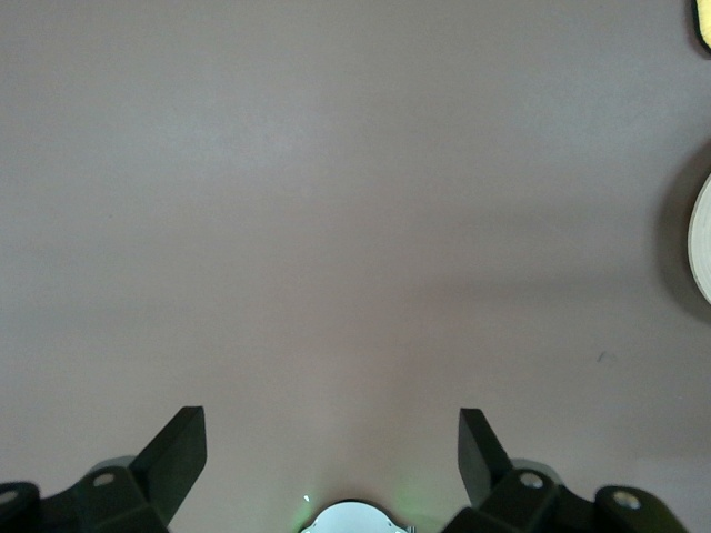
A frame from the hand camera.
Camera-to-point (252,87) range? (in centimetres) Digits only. 57.4
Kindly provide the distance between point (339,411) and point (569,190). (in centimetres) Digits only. 46.8
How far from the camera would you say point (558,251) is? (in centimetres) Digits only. 60.2
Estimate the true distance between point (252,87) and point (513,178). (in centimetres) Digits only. 37.2
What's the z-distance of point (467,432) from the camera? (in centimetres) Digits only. 13.6
